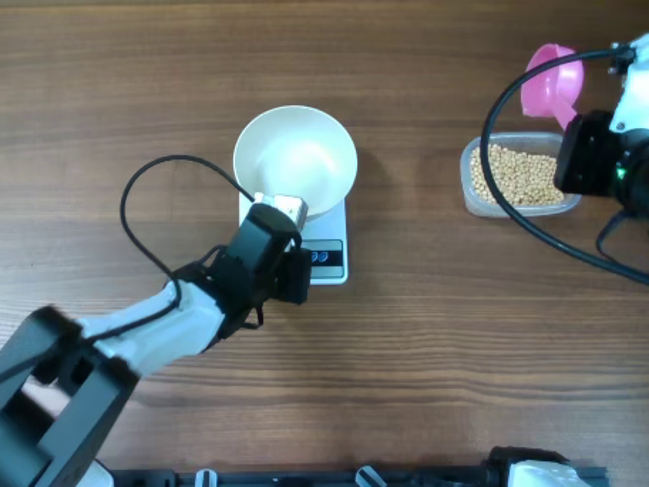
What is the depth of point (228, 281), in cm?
70.0
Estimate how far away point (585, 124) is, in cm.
52.1
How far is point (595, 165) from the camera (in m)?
0.53
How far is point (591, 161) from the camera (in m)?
0.53
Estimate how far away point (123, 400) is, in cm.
45.3
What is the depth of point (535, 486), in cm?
62.4
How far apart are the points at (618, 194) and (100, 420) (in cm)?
42.6
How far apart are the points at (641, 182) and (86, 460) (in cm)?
44.9
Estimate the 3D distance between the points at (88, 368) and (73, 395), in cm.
2.9
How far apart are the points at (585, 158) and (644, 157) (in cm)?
5.5
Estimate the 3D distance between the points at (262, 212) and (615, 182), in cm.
33.6
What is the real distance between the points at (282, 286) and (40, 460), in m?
0.41
